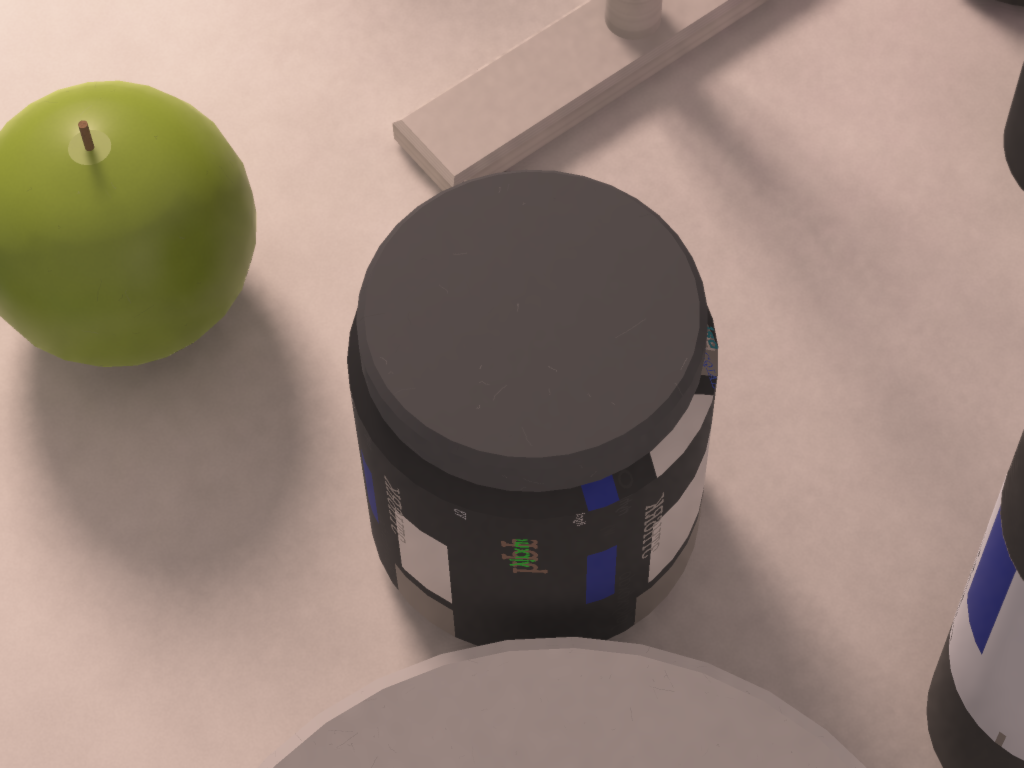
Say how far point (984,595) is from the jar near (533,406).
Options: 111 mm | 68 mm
111 mm
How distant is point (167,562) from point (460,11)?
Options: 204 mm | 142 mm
204 mm
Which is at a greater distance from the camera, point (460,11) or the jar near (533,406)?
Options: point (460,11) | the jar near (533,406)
point (460,11)
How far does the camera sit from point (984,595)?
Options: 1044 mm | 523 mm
523 mm
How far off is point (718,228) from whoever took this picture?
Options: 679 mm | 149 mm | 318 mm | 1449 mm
679 mm
